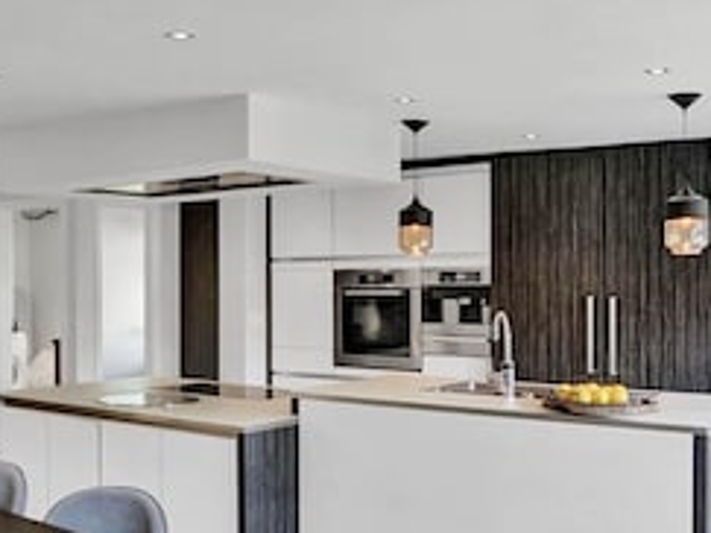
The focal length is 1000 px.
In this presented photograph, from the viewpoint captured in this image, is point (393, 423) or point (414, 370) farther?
point (414, 370)

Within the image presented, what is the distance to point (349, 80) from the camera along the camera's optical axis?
13.4ft

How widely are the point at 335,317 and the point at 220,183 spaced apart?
6.12ft

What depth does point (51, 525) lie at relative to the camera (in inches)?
100

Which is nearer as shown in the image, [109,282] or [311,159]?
[311,159]

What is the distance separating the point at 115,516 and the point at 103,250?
5.15 metres

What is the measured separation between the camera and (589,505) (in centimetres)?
372

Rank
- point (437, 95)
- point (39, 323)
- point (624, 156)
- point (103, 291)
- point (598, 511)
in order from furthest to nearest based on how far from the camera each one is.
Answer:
point (39, 323) > point (103, 291) > point (624, 156) > point (437, 95) > point (598, 511)

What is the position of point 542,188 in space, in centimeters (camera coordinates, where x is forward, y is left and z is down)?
(627, -113, -47)

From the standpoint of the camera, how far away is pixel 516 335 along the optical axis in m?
6.32

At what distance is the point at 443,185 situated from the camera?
656 cm

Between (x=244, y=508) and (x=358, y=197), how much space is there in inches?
117

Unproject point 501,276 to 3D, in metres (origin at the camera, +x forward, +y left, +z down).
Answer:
(6.36, -0.90, 0.07)

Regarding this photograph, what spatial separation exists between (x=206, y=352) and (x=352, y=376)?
126 centimetres

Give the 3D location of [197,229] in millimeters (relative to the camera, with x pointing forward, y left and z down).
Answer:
(7322, 1188, -269)

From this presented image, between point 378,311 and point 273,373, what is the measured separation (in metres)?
0.96

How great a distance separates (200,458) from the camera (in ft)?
13.9

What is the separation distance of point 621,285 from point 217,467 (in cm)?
295

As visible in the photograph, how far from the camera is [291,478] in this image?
4415mm

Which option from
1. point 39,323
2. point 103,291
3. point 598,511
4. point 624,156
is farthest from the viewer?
point 39,323

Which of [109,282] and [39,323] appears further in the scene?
[39,323]

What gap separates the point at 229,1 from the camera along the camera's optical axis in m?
2.92

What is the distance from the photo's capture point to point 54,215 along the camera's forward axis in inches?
351
